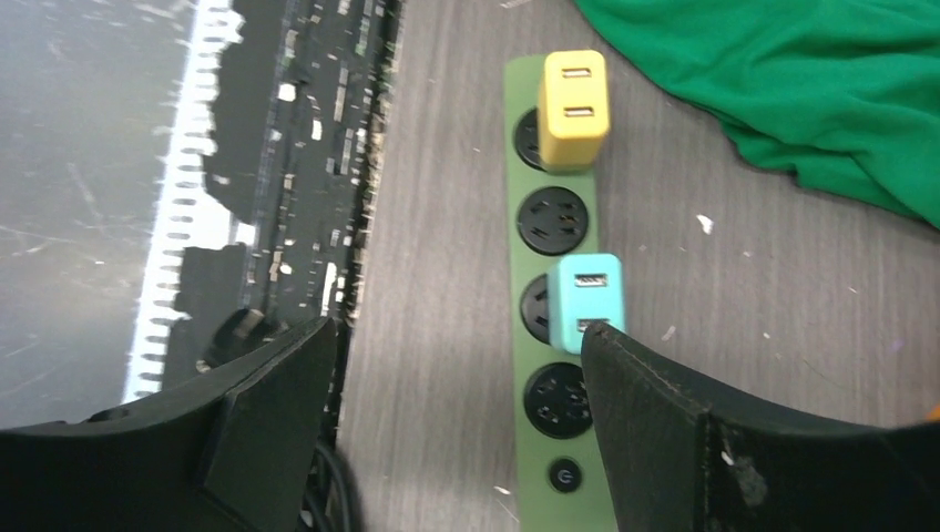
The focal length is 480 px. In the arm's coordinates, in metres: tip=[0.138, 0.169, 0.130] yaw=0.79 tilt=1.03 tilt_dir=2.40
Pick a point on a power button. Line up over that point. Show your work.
Power button: pixel (562, 471)
Where the gripper would land: (471, 336)
Offset right in the image ≈ 0.045 m
Offset up in the image ≈ -0.064 m
Image right, in the arm's axes = (cos(yaw), sin(yaw)) = (cos(0.79), sin(0.79)) = (0.704, 0.710)
Image up, in the arm's axes = (-sin(yaw), cos(yaw)) = (-0.710, 0.704)
Move = offset right × image right + offset up × image up = 0.045 × (0.704, 0.710) + (-0.064) × (-0.710, 0.704) = (0.077, -0.013) m
Target = tip + move = (0.138, 0.169) + (0.077, -0.013) = (0.215, 0.156) m
Length of the move = √(0.077² + (-0.013)²) = 0.078 m
Lined up before the move (within 0.02 m)? 0.078 ≥ 0.02, so no
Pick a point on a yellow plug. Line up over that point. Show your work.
Yellow plug: pixel (572, 91)
Where the gripper would land: (471, 336)
Offset right in the image ≈ 0.047 m
Offset up in the image ≈ 0.102 m
Image right, in the arm's axes = (cos(yaw), sin(yaw)) = (cos(0.79), sin(0.79)) = (0.704, 0.710)
Image up, in the arm's axes = (-sin(yaw), cos(yaw)) = (-0.710, 0.704)
Move = offset right × image right + offset up × image up = 0.047 × (0.704, 0.710) + 0.102 × (-0.710, 0.704) = (-0.039, 0.105) m
Target = tip + move = (0.138, 0.169) + (-0.039, 0.105) = (0.099, 0.274) m
Length of the move = √((-0.039)² + 0.105²) = 0.112 m
Lined up before the move (within 0.02 m)? 0.112 ≥ 0.02, so no
